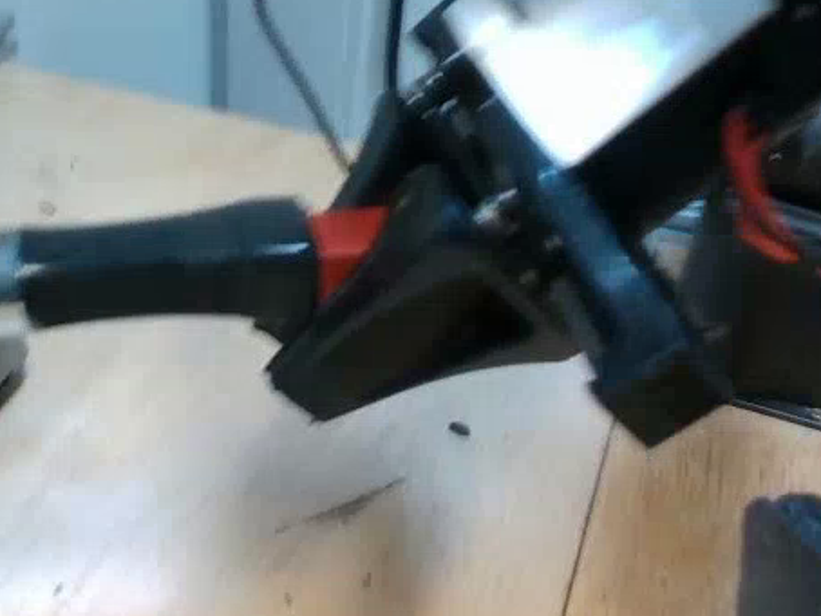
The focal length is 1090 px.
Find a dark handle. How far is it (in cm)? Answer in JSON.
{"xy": [239, 259], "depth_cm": 26.4}
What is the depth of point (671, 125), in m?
0.218
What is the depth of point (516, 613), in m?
0.415
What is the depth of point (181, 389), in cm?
50.6
